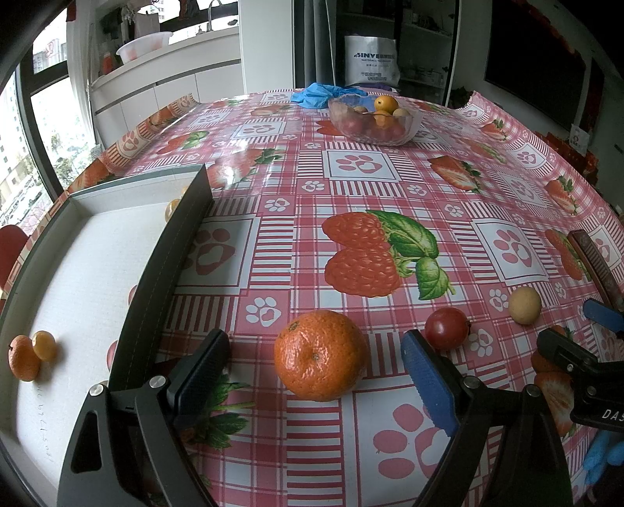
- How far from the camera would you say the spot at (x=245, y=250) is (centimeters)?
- Approximately 16.0 cm.
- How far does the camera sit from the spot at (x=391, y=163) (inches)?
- Somewhere near 9.6 in.
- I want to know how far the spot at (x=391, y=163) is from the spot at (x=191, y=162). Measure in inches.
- roughly 9.7 in
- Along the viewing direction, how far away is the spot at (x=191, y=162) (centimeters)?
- About 25.8 cm from the camera.
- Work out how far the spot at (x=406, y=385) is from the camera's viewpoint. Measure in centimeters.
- Looks like 10.5 cm.
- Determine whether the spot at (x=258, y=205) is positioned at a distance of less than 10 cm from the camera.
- No
